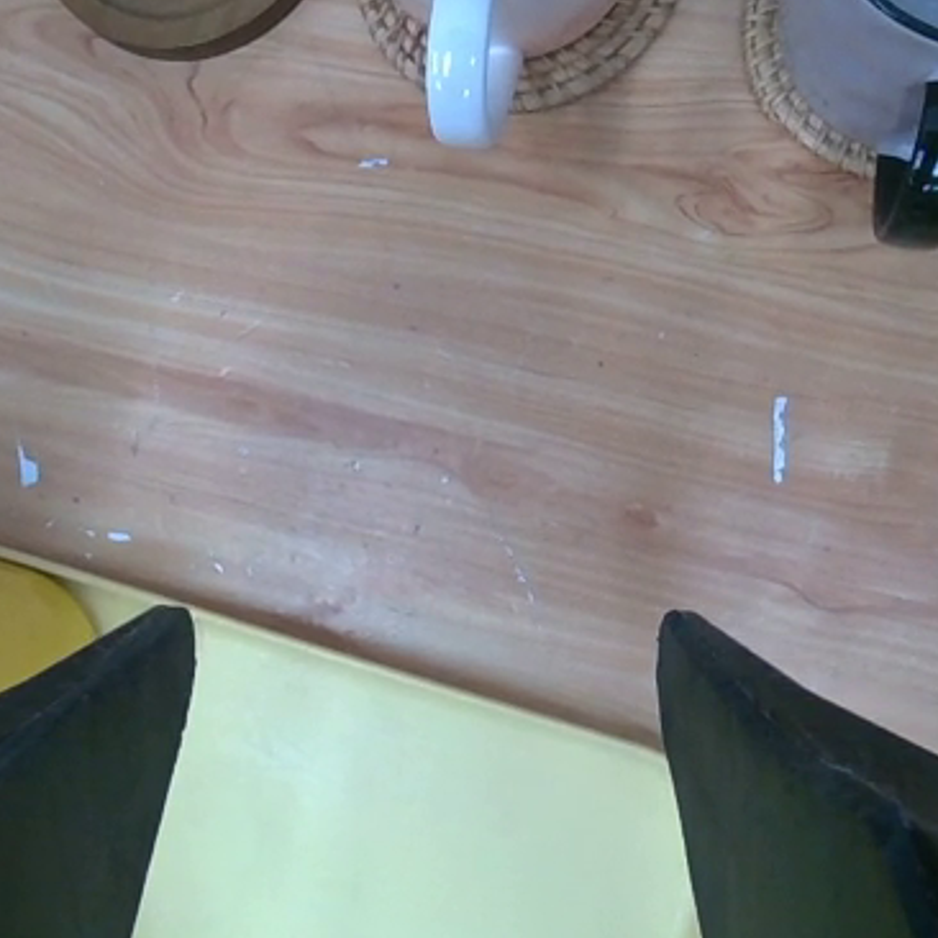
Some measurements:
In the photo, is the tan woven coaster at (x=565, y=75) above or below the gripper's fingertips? The tan woven coaster at (x=565, y=75) appears above the gripper's fingertips in the photo.
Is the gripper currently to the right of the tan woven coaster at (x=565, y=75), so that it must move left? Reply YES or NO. NO.
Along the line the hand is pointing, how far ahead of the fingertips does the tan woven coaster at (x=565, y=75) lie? Still 21.8cm.
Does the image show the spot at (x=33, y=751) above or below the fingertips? The spot at (x=33, y=751) appears below the fingertips in the image.
